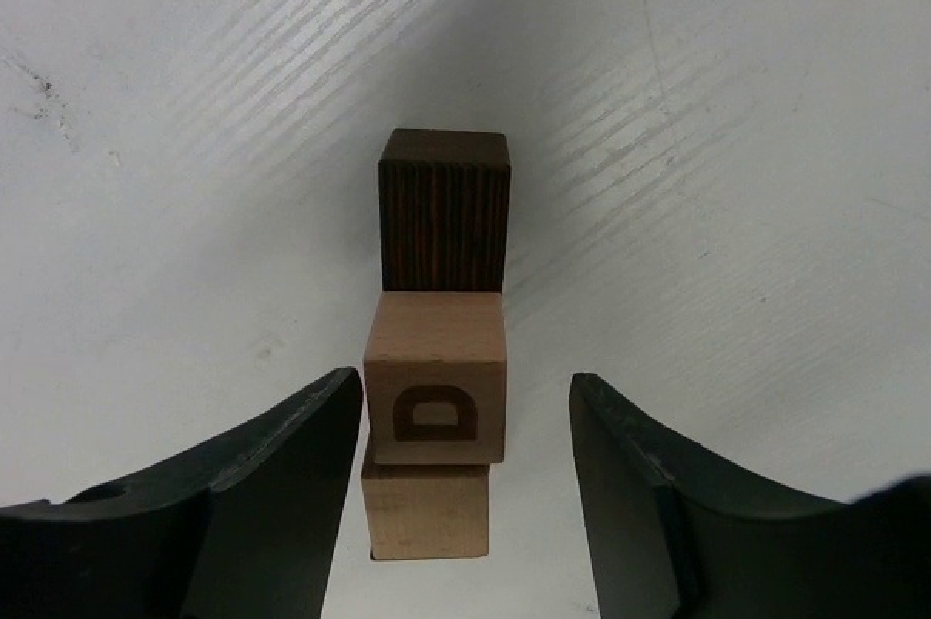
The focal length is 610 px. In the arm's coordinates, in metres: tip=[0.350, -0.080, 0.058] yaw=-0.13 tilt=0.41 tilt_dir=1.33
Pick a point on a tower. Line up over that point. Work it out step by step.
Tower: at (435, 401)
Spot straight below the gripper: (464, 384)
Error right in the image ≈ -0.006 m
Error up in the image ≈ 0.009 m (measured in the arm's xy plane; from this camera angle, the point appears below the landing spot)
Image right, in the arm's axes = (cos(yaw), sin(yaw)) = (cos(-0.13), sin(-0.13)) = (0.992, -0.130)
Image up, in the arm's axes = (-sin(yaw), cos(yaw)) = (0.130, 0.992)
Move = error right × image right + error up × image up = -0.006 × (0.992, -0.130) + 0.009 × (0.130, 0.992) = (-0.005, 0.010) m
Goal = tip + move = (0.350, -0.080) + (-0.005, 0.010) = (0.345, -0.070) m
Length of the move = √((-0.005)² + 0.010²) = 0.011 m
Already lined up (within 0.02 m)? 0.011 < 0.02, so yes
